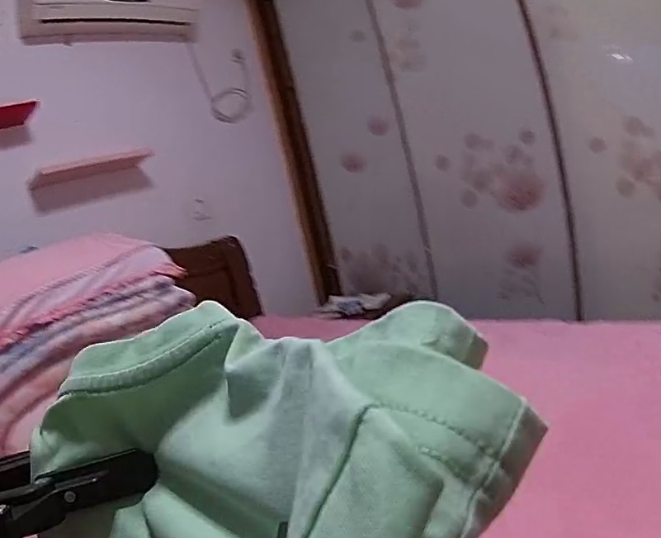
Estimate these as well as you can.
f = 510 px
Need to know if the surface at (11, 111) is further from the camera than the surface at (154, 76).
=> No.
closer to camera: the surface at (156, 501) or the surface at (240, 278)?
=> surface at (156, 501)
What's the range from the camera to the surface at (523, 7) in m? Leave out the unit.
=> 1.86
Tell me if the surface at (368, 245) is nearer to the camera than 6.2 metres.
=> Yes.
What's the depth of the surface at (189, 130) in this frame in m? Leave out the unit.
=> 2.22
